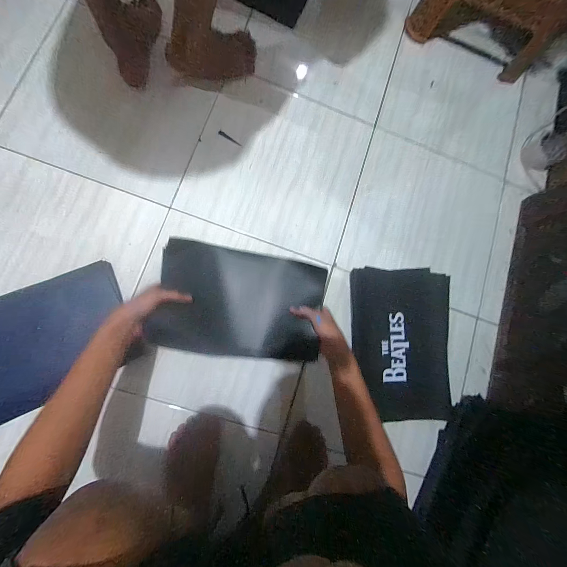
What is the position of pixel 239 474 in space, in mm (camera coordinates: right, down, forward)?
(-91, 391, 534)

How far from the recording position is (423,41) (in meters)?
0.74

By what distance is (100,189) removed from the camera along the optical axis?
573 millimetres

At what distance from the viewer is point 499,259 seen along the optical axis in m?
0.69

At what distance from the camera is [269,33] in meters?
0.67

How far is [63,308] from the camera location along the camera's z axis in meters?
0.54

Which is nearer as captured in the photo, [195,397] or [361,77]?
[195,397]

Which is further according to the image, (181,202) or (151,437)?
(181,202)

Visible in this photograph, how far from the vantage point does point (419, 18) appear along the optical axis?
711 mm

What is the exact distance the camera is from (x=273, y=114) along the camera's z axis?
65.1 centimetres

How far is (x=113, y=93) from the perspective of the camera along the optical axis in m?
0.61

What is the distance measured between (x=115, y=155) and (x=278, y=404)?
0.68m

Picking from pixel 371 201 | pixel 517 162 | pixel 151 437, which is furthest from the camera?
pixel 517 162

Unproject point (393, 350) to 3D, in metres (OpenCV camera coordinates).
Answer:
(0.255, 0.156, 0.607)

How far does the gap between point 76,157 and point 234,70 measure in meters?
0.42

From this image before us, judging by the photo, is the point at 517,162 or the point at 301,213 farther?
the point at 517,162

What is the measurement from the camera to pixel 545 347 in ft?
1.70

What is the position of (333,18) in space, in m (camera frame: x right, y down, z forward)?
(0.136, -0.722, 0.709)

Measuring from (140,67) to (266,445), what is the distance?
883 millimetres

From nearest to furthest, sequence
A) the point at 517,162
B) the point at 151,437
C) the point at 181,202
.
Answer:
the point at 151,437 < the point at 181,202 < the point at 517,162

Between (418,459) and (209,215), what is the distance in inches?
29.51

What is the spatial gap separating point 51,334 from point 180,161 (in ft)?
1.51

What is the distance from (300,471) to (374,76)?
98.8cm
